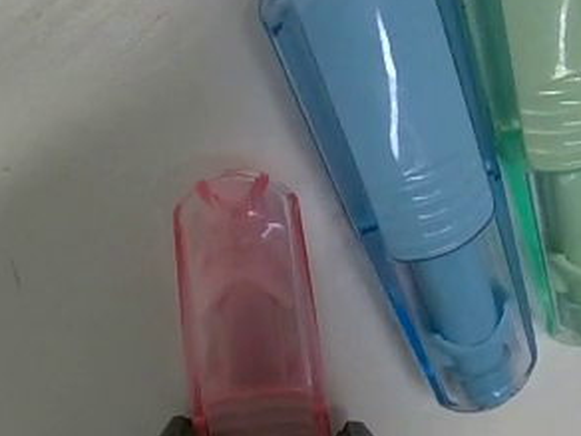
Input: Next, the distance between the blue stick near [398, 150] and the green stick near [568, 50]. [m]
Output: Approx. 0.027 m
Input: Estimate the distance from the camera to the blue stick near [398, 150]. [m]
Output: Approx. 0.115 m
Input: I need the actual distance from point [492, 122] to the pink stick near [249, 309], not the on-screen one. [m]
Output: Approx. 0.047 m
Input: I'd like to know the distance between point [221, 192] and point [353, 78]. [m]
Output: Approx. 0.028 m
